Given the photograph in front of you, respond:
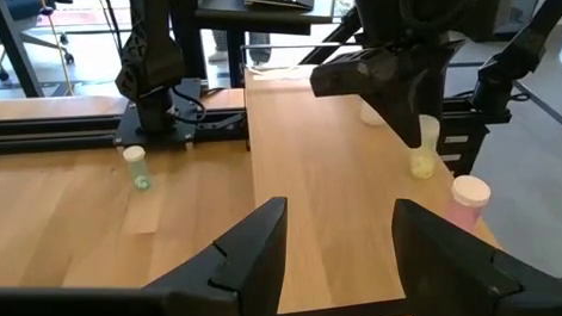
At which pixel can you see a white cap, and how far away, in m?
[469, 200], 0.267 m

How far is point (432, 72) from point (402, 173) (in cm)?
11.0

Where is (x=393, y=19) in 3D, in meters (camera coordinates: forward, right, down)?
(0.280, 0.084, -0.103)

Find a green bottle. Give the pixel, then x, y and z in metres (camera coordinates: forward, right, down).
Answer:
(137, 166), at (0.552, -0.199, 0.011)

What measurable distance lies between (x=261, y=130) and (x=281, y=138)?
0.027 metres

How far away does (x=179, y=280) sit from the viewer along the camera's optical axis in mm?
63

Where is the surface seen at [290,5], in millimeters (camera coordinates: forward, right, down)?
(999, 26, -399)

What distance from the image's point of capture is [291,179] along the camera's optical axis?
376 mm

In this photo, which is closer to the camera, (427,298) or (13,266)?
(427,298)

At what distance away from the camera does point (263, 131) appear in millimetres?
437

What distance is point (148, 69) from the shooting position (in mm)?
552

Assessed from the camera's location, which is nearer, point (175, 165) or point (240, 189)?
point (240, 189)

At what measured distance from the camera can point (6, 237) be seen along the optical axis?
51.0 centimetres

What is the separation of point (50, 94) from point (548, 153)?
9.441 ft

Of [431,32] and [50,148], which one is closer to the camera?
[431,32]

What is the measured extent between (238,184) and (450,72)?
2.679 m

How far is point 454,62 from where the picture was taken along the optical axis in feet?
9.621

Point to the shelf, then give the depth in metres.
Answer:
[327,159], 0.399 metres

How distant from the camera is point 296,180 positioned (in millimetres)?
374

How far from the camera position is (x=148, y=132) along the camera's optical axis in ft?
2.118
